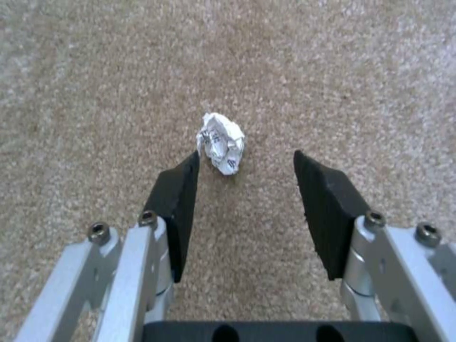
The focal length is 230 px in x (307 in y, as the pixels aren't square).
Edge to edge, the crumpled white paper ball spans 0.032 meters.
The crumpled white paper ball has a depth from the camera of 0.148 meters.
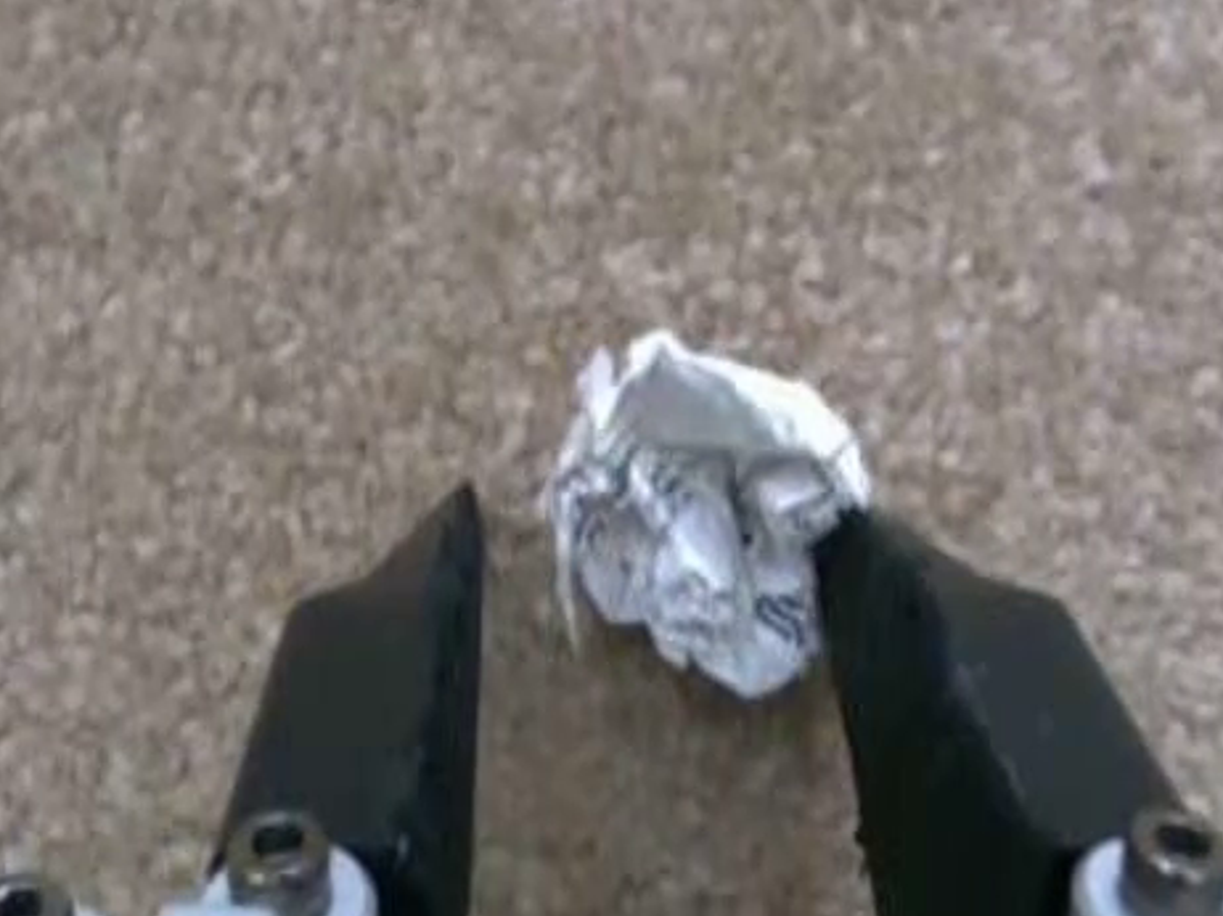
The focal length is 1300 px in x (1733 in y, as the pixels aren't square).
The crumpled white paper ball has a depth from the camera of 0.131 meters.
